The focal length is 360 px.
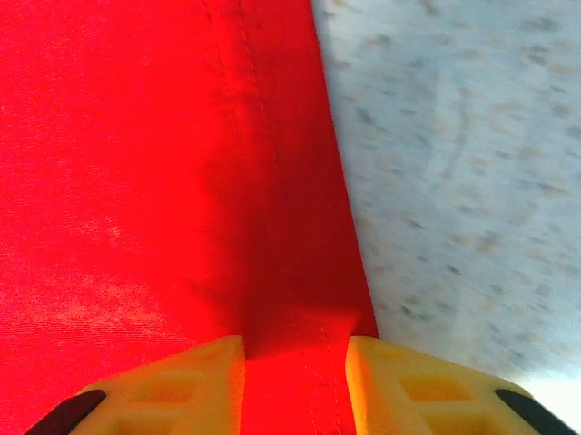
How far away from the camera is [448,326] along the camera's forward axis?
0.086 metres

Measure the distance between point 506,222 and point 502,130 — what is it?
0.019 metres

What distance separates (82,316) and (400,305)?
90 mm

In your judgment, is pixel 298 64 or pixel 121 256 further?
pixel 121 256

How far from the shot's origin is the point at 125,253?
0.094 meters

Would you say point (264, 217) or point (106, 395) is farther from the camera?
point (264, 217)

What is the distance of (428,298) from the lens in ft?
0.277

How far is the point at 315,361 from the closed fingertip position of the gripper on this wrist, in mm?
6

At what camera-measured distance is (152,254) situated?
93 mm

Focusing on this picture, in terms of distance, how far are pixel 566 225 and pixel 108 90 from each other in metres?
0.104

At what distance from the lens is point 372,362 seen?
2.91 inches

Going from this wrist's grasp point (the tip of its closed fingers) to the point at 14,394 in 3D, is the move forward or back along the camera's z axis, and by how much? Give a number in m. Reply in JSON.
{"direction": "forward", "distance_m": 0.024}

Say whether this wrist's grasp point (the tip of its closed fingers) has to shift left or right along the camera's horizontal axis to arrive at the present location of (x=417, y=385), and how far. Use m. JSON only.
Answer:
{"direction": "right", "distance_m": 0.024}

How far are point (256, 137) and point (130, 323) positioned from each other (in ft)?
0.216

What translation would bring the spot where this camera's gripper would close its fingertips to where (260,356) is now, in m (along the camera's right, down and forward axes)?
(-0.010, 0.003, 0.005)

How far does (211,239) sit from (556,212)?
0.077 metres

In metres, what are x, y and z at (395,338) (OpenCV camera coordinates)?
(0.026, 0.030, 0.089)

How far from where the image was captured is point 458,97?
0.228 feet

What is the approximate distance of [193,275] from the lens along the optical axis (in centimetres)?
9.3

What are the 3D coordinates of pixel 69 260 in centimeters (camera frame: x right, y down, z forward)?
(-6.1, 1.1, 9.7)

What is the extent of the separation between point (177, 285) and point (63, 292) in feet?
0.118

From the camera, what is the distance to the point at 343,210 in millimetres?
81

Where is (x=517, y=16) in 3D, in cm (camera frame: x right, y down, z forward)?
(4.1, -3.7, 6.4)

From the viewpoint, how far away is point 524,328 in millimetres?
82

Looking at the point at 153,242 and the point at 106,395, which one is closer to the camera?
the point at 106,395
